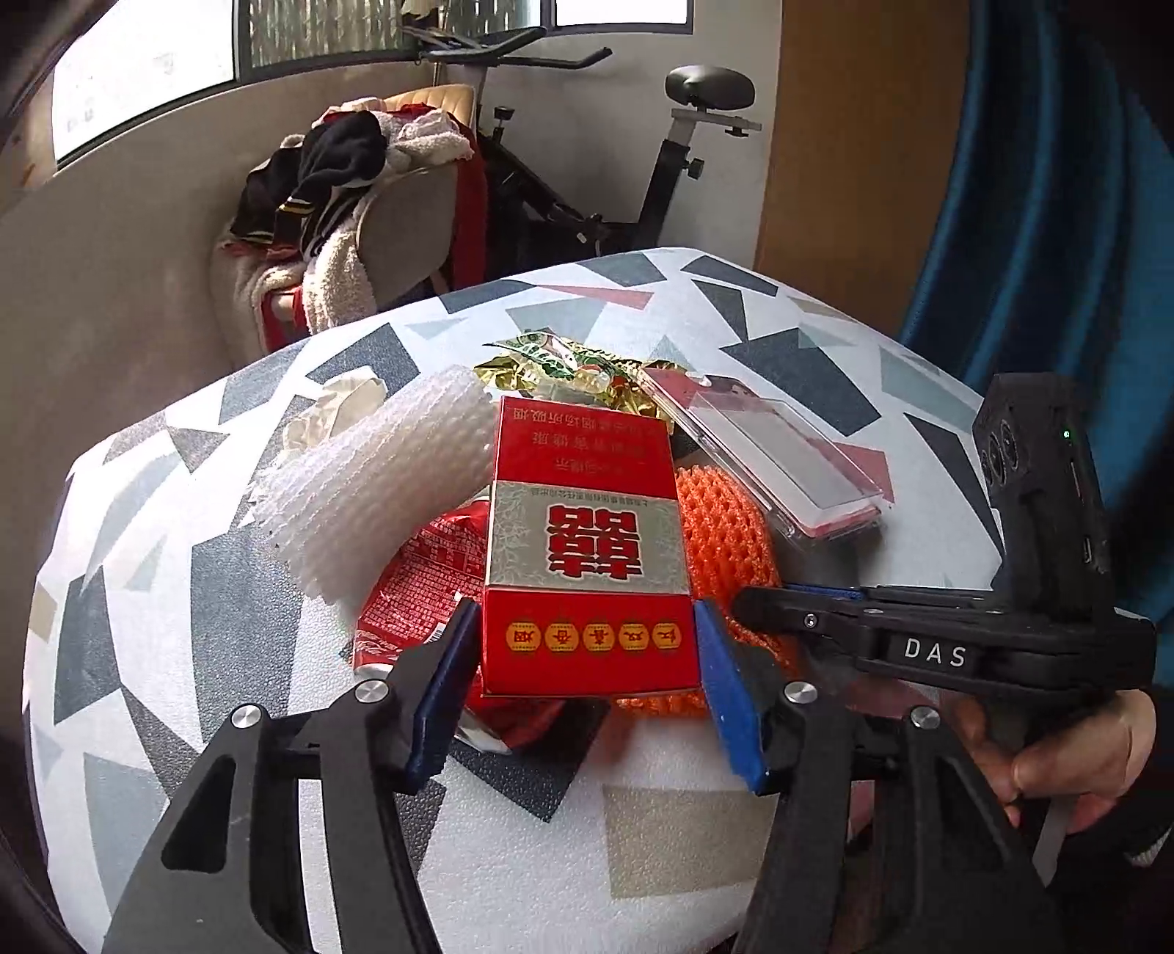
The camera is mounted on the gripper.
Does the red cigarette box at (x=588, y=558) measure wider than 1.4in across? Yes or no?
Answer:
Yes.
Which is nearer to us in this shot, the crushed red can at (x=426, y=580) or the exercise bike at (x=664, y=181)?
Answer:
The crushed red can.
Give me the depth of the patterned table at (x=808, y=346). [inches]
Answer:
~15in.
